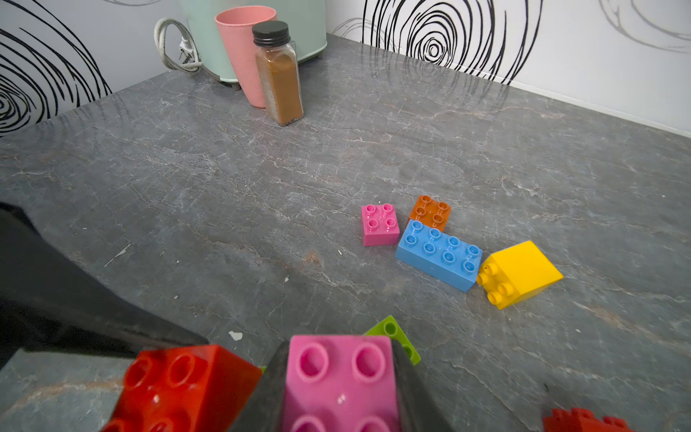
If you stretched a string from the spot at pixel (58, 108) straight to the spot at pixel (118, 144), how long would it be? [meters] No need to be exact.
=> 0.23 m.
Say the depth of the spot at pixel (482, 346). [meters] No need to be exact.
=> 0.18 m.
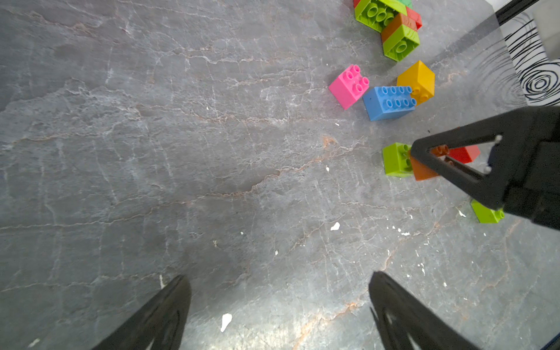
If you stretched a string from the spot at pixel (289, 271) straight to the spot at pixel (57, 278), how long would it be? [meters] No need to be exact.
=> 0.14 m.
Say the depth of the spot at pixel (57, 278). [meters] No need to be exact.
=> 0.11 m.
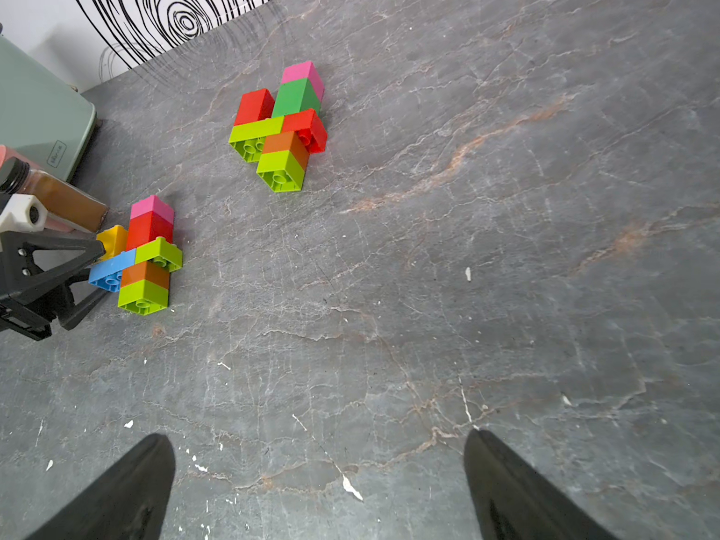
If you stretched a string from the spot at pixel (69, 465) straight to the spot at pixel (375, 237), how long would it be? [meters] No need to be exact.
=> 0.37 m.
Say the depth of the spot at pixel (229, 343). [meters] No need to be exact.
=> 0.26 m.
